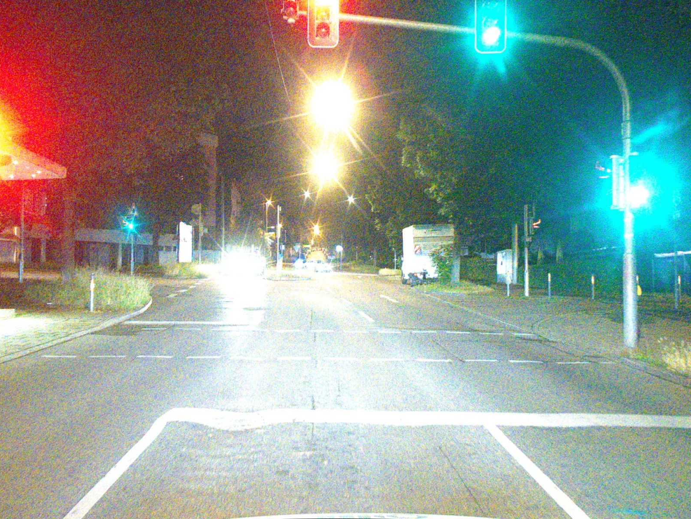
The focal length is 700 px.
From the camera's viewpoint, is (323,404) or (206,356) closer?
(323,404)

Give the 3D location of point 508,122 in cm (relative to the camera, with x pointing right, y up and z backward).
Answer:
(662, 530, -2838)

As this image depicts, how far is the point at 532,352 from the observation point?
1170 cm

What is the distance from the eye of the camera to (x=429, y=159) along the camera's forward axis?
1199 inches

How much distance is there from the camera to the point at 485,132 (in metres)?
28.6

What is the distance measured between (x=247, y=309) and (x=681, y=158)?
27173 mm

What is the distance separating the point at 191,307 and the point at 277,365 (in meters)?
10.7

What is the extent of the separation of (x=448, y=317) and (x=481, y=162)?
17948mm

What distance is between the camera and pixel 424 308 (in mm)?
21307

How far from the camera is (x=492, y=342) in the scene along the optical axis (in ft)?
41.8

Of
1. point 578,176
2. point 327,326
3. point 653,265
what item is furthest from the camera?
point 578,176

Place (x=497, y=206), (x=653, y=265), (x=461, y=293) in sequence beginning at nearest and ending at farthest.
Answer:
(x=461, y=293), (x=497, y=206), (x=653, y=265)

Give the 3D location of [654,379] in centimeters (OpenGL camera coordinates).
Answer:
(397, -147, -902)

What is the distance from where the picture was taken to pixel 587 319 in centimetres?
1659

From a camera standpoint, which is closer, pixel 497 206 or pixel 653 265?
pixel 497 206

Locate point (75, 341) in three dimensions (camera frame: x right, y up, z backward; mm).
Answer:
(-4755, -1370, -12232)

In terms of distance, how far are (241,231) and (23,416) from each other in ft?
241

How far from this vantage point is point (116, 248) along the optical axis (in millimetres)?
64738

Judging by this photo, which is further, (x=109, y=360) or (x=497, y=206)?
(x=497, y=206)

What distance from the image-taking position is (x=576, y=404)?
742cm

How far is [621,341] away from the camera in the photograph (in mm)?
12621

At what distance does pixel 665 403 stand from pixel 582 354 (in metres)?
3.76

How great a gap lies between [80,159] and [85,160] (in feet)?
4.07
